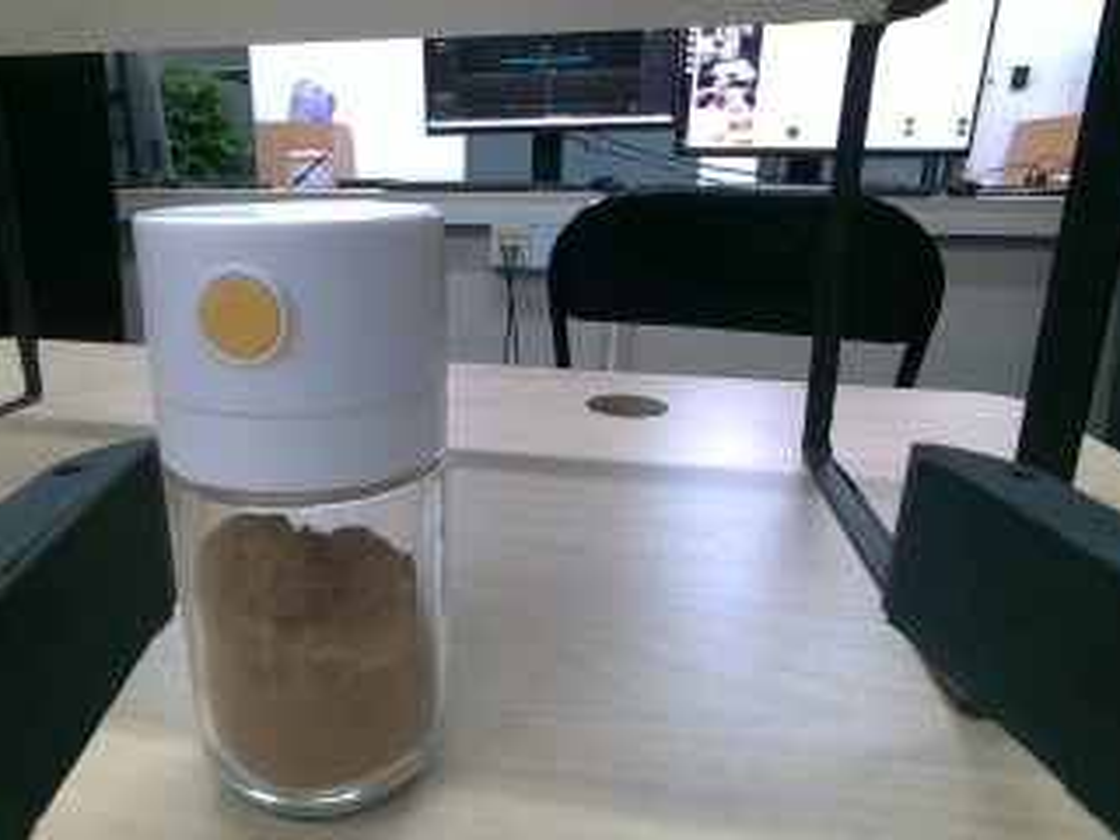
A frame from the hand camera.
Query: Would the yellow button go between two walls 1 inch apart? Yes or no?
Result: yes
Query: From this vantage point, how far off is the yellow button, in inches? Roughly is fine. Digits only.
Result: 5
